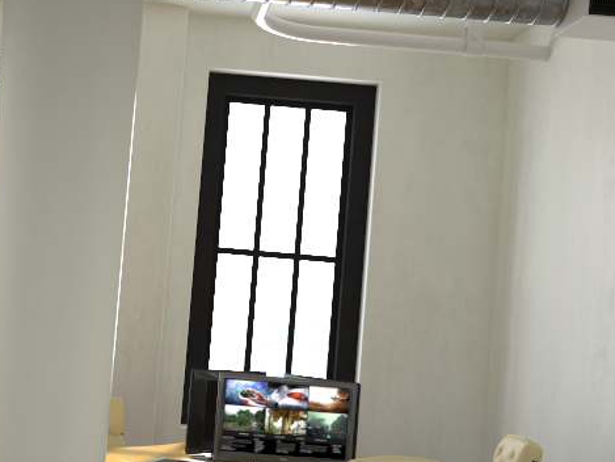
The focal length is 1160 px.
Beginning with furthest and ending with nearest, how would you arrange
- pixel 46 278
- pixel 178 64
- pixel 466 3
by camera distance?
pixel 178 64, pixel 466 3, pixel 46 278

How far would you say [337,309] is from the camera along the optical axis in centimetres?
1115

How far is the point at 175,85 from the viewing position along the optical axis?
34.5 feet

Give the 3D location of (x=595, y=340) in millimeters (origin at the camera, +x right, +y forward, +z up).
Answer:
(2010, 8721, -785)

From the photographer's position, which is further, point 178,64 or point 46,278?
point 178,64

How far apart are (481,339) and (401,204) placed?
4.69 ft

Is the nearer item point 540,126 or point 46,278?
point 46,278

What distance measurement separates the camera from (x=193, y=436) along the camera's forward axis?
270 inches

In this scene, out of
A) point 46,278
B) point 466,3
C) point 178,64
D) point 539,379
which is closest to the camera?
point 46,278

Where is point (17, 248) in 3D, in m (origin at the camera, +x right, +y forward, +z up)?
(-1.00, 3.95, -0.06)

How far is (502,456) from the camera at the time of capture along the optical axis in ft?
25.6

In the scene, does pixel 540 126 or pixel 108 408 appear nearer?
pixel 108 408

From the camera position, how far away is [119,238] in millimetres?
4160

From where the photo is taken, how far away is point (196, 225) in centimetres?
1068

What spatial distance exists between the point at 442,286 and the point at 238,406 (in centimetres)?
467

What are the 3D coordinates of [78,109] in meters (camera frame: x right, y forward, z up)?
(-0.80, 4.01, 0.43)

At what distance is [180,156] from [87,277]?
6.77m

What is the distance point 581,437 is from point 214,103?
4.47 meters

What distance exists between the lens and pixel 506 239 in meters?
10.8

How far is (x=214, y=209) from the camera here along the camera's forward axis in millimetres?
10908

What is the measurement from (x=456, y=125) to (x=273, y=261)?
808 centimetres

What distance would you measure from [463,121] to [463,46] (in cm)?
120

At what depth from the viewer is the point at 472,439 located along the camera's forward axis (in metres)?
10.9
